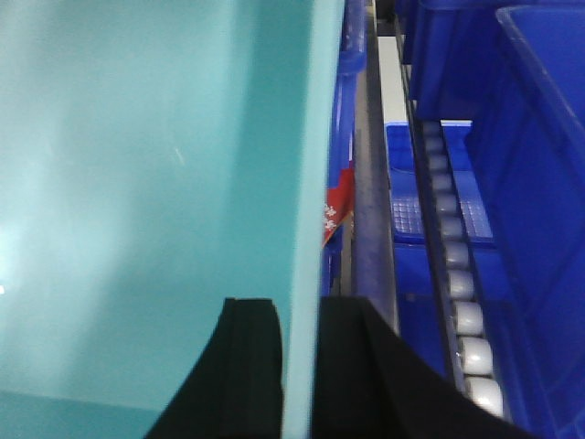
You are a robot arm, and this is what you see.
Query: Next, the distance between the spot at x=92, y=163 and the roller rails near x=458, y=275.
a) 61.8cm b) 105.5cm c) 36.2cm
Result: c
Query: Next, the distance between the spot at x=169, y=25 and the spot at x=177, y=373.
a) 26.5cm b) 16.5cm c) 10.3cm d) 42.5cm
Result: b
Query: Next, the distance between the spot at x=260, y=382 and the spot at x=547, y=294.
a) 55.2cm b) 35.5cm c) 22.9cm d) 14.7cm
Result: b
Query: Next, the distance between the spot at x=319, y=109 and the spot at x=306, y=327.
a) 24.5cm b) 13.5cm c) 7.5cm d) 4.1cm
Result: c
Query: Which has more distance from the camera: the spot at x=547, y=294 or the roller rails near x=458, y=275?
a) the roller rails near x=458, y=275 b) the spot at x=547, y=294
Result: a
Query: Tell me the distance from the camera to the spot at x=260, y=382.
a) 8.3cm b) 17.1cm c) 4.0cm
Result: a
